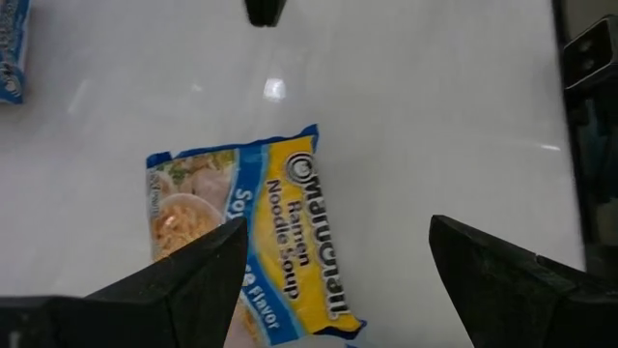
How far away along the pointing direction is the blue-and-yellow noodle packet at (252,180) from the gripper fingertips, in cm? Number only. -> 8.5
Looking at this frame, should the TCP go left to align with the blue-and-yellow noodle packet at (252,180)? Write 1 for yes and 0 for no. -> 1
